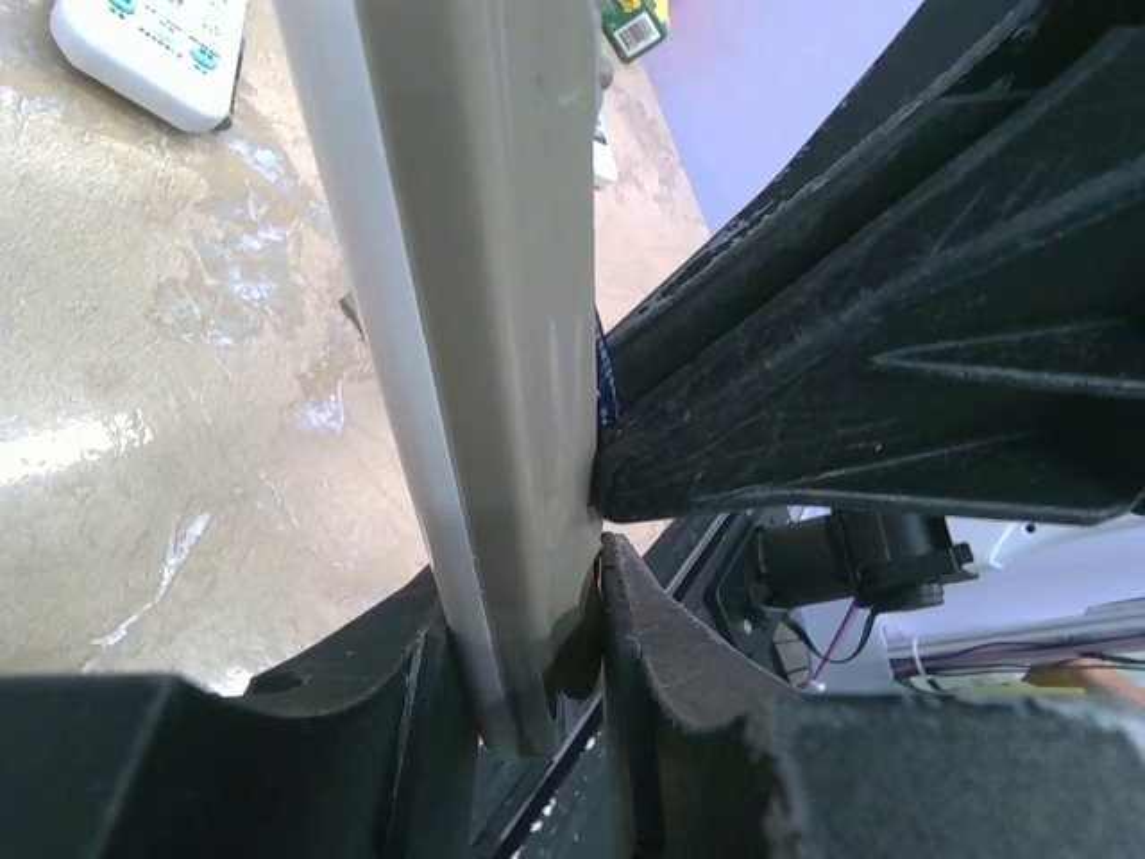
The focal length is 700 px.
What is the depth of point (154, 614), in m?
0.19
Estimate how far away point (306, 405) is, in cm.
24.9
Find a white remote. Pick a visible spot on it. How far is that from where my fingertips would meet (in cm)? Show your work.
Where the fingertips would meet: pixel (545, 550), depth ≈ 14.8 cm
White remote: pixel (165, 54), depth ≈ 21.6 cm
Forward = object depth - fingertip depth = 21.6 - 14.8 = 6.8 cm
Right of the fingertips ≈ -12.3 cm
Down from the fingertips ≈ -14.4 cm
Total distance = √(forward² + right² + down²) = √(6.8² + (-12.3)² + (-14.4)²) = 20.1 cm
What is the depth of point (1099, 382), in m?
0.08
